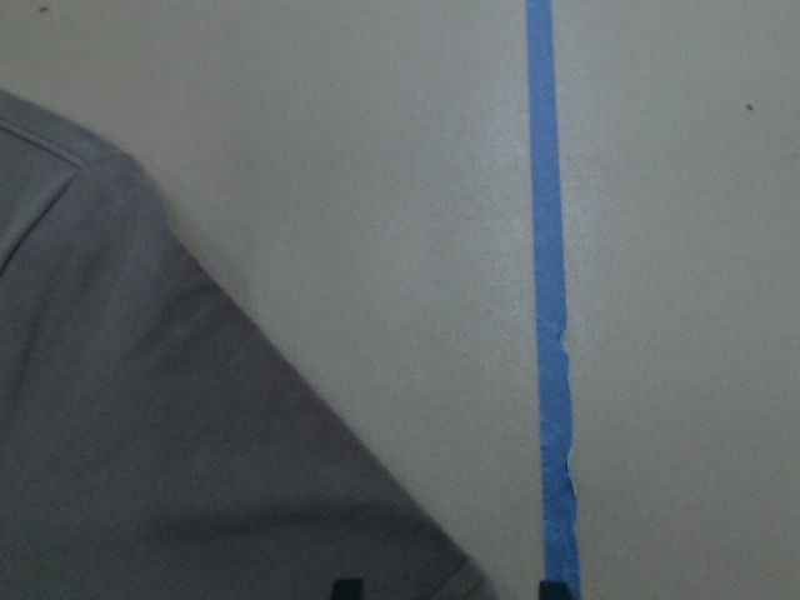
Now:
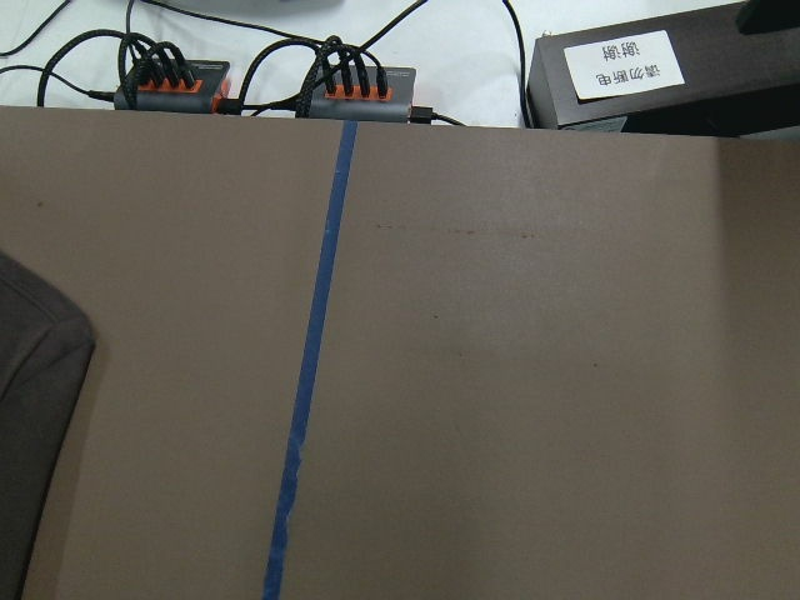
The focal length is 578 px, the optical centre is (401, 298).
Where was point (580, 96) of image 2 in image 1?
out of view
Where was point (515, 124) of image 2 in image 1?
out of view
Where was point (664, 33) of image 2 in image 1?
out of view
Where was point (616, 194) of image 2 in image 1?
out of view
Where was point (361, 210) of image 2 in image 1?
out of view
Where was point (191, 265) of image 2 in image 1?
[308, 68]
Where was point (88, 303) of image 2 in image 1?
[135, 137]
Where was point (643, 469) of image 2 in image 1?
out of view
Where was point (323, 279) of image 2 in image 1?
[535, 68]
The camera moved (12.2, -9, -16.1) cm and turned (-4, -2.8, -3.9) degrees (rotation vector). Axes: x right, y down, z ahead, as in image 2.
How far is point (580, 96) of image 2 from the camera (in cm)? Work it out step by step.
Match in image 1: out of view, so can't triangulate
Depth by eye ≈ 43.8 cm
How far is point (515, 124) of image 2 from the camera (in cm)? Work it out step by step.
Match in image 1: out of view, so can't triangulate
Depth by eye ≈ 51.6 cm
